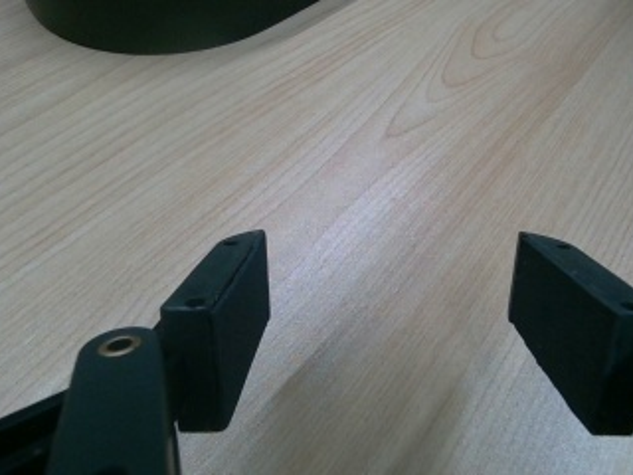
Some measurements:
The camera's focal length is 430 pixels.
Operator: What depth would a depth sensor at the camera report for the spot at x=2, y=70 in mm?
Robot: 202mm from the camera.
Operator: Depth reading at the spot at x=204, y=418 in mm?
Robot: 72mm, roughly.
Operator: Which is closer to the camera if you compare the spot at x=297, y=125 and the spot at x=457, y=371?
Robot: the spot at x=457, y=371
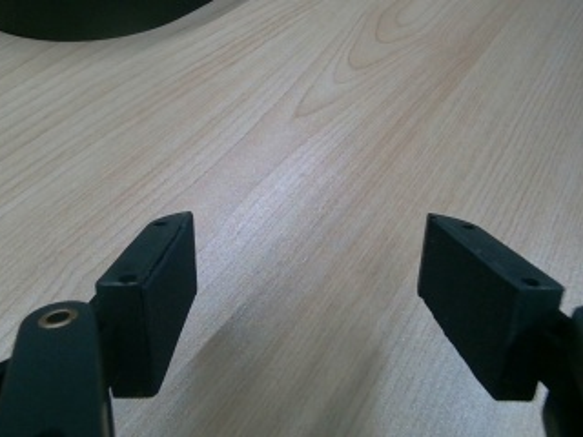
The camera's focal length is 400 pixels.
Operator: What depth would a depth sensor at the camera report for the spot at x=540, y=295 in mm?
Robot: 67mm from the camera.
Operator: Depth reading at the spot at x=172, y=173 in mm?
Robot: 149mm, roughly.
Operator: Which is closer to the camera if you compare the spot at x=203, y=332 and the spot at x=556, y=388?
Robot: the spot at x=556, y=388
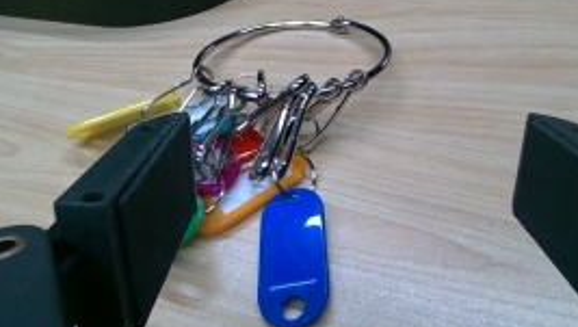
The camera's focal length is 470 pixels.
Operator: What depth would a depth sensor at the camera report for the spot at x=390, y=135 in mm?
Robot: 181mm from the camera.
Operator: Depth reading at the spot at x=61, y=176 in mm?
Robot: 192mm, roughly.
Operator: Which is closer to the camera if you compare the spot at x=83, y=92 and the spot at x=490, y=131?
Robot: the spot at x=490, y=131
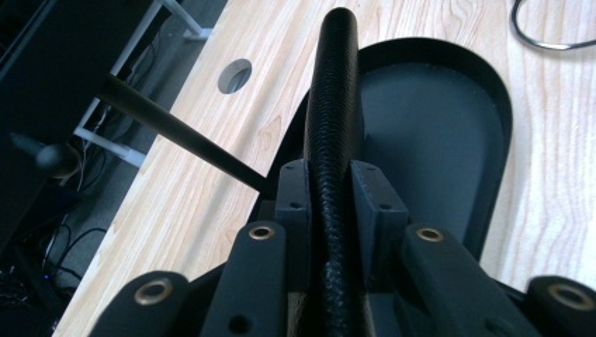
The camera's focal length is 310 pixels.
Operator: What depth would a depth sensor at the camera report for the spot at x=333, y=260 in mm?
Robot: 84mm from the camera.
Operator: Depth reading at the spot at x=113, y=84 in mm?
Robot: 126mm, roughly.
Operator: Which is closer to the camera if you compare the spot at x=331, y=153 and the spot at x=451, y=166?
Robot: the spot at x=331, y=153
